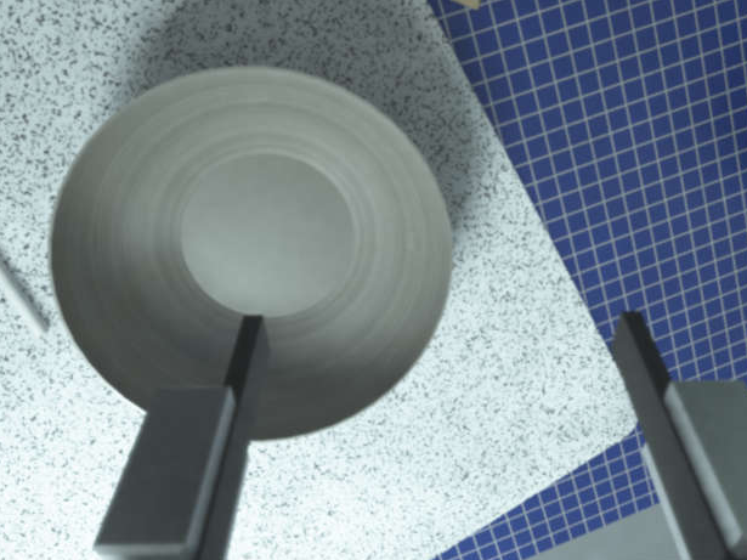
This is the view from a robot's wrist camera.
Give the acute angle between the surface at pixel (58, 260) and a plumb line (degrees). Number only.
4

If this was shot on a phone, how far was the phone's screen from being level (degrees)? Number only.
20

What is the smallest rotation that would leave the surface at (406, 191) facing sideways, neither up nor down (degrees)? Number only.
40

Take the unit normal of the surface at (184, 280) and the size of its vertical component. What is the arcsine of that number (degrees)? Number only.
61

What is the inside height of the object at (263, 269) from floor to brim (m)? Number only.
0.053

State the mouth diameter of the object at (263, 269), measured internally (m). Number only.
0.160

